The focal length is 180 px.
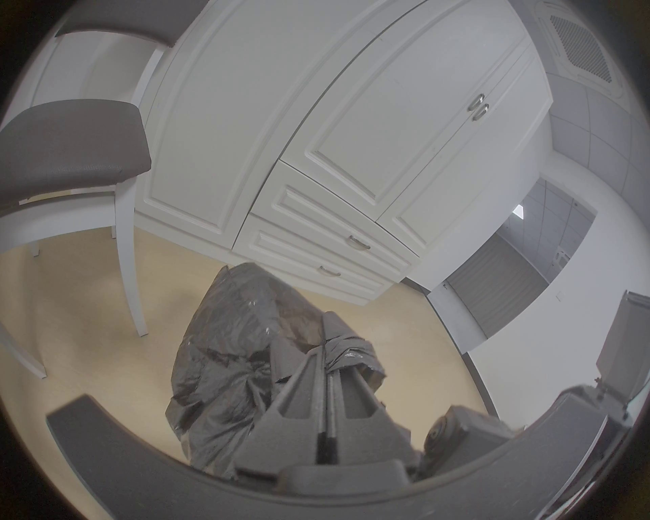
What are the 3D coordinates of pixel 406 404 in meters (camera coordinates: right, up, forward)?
(0.400, -0.697, 0.653)

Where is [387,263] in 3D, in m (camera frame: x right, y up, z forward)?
(0.293, -0.011, 0.788)

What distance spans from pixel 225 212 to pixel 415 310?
1777 mm

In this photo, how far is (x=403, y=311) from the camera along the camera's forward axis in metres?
1.392

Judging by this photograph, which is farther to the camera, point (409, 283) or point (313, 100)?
point (409, 283)

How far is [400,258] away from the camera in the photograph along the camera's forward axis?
2.564 feet

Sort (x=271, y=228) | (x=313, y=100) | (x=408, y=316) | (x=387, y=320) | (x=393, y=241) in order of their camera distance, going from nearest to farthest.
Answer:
1. (x=313, y=100)
2. (x=271, y=228)
3. (x=393, y=241)
4. (x=387, y=320)
5. (x=408, y=316)

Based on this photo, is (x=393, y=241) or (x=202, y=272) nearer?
(x=202, y=272)

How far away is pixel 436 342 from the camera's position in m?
1.380

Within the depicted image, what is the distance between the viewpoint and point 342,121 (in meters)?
0.392

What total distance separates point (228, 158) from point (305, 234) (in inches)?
13.34

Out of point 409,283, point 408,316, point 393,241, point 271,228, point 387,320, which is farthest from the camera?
point 409,283

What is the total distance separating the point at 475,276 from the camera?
4537mm

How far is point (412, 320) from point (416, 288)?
0.862m

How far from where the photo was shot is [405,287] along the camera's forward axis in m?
1.876

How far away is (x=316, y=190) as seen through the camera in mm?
508

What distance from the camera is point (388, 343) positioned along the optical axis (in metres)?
0.934

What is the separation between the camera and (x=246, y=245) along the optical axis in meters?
0.599

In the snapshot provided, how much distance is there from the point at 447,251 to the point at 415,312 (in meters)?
0.836

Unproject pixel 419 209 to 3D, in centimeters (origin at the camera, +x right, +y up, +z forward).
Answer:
(37.7, 20.5, 63.1)

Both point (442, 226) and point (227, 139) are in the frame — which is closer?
point (227, 139)

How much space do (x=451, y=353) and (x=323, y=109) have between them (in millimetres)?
2160

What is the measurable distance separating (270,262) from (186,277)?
31.2 centimetres
